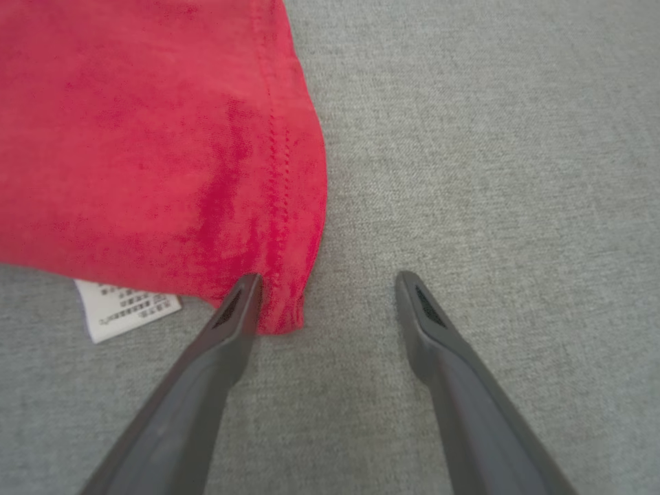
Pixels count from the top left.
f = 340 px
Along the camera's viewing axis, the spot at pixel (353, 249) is 0.11 m out.
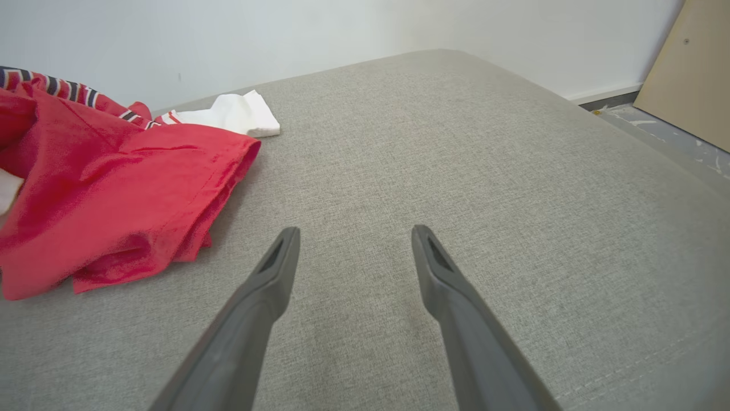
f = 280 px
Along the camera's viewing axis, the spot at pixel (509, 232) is 0.18 m out.
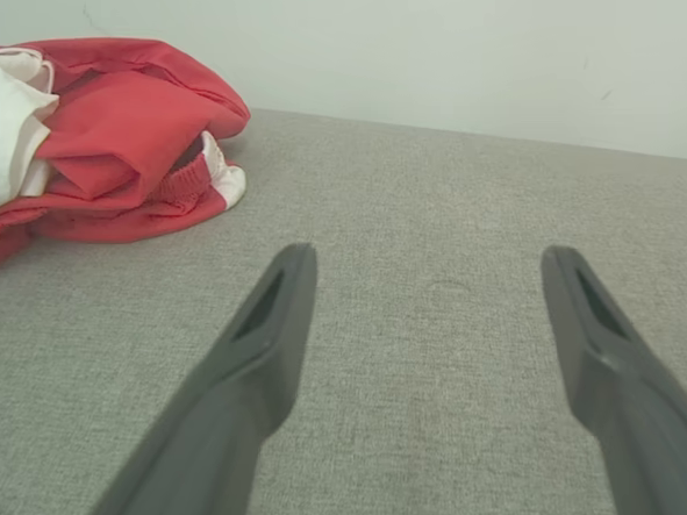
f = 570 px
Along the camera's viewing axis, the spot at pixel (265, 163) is 0.39 m out.
